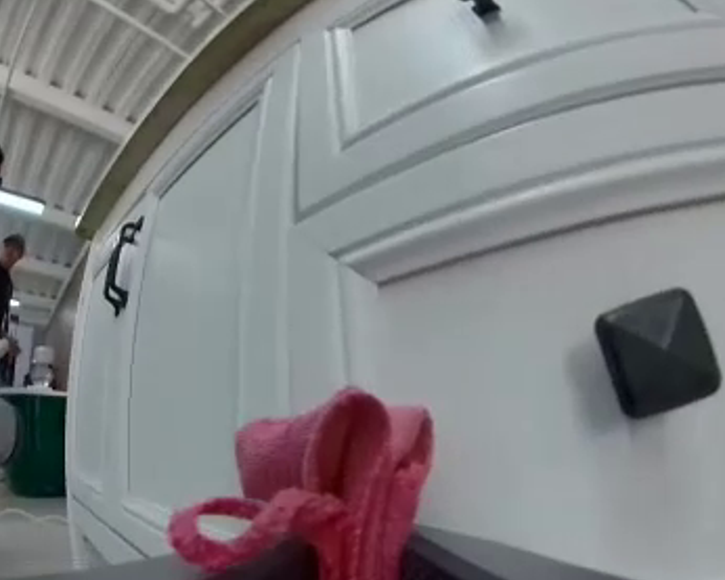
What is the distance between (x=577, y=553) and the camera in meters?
0.06

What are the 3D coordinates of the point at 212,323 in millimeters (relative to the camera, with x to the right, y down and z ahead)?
(-102, 20, 203)

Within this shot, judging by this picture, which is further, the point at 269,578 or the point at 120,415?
the point at 120,415

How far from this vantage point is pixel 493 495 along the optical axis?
8.4 cm

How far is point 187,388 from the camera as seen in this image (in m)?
0.20

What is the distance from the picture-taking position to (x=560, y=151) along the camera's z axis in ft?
0.34

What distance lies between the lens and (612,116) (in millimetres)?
98

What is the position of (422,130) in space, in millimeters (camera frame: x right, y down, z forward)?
(27, -75, 145)

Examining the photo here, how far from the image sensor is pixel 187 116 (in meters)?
0.40

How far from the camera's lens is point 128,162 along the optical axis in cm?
46.3

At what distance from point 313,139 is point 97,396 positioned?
41.3 centimetres

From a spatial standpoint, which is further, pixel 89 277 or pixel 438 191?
pixel 89 277

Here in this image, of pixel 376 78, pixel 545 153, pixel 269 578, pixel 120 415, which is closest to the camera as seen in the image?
pixel 269 578

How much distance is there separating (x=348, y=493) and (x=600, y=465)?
77mm

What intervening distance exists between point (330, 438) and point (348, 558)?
36mm

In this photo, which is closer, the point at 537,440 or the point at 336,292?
the point at 537,440

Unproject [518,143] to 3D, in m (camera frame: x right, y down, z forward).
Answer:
(0.059, -0.059, 0.115)

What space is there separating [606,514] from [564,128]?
0.13 meters

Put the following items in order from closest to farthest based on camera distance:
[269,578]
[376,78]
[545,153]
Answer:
[269,578]
[545,153]
[376,78]

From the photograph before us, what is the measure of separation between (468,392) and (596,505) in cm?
5.5

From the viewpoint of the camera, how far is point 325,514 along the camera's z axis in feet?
0.23

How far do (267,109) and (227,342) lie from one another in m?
0.19

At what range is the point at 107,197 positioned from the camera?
1.696 ft
